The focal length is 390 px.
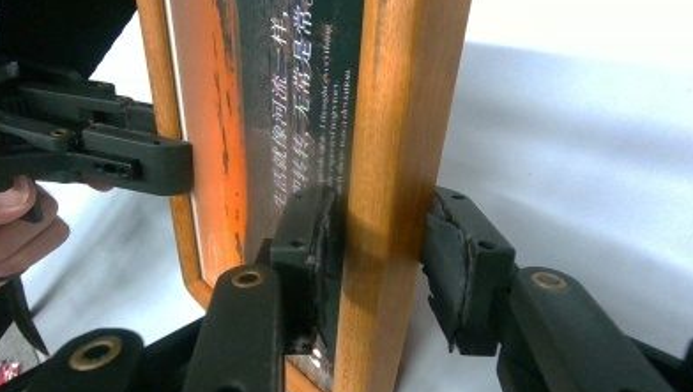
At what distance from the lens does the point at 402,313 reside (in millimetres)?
100

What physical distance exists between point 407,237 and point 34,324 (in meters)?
0.336

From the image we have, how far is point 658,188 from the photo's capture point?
5.39 inches

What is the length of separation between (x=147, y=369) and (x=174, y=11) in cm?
12.1

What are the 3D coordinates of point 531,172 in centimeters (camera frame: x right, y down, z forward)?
(7.6, -1.0, 16.0)

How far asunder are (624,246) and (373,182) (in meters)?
0.109

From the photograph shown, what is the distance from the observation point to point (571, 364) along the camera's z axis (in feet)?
0.169

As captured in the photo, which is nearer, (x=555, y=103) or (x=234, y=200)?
(x=234, y=200)

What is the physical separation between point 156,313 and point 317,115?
19.9cm

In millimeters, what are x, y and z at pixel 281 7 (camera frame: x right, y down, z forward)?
(-15, -44, 89)

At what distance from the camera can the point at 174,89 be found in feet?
0.503

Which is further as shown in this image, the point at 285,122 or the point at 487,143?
the point at 487,143

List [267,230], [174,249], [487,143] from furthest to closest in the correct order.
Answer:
[174,249], [487,143], [267,230]

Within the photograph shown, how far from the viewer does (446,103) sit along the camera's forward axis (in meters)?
0.085

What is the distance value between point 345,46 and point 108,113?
15.3cm

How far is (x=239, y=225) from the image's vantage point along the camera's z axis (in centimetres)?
14.9

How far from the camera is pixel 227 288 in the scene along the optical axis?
0.219 feet

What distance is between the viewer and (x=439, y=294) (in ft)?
0.286

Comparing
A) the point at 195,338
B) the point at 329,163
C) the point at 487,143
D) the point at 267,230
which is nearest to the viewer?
the point at 195,338

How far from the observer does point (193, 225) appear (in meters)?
0.176

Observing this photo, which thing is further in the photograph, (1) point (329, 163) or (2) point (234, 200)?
(2) point (234, 200)

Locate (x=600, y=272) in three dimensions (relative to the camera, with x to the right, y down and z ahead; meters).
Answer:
(0.089, 0.027, 0.136)

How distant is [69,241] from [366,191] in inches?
13.06
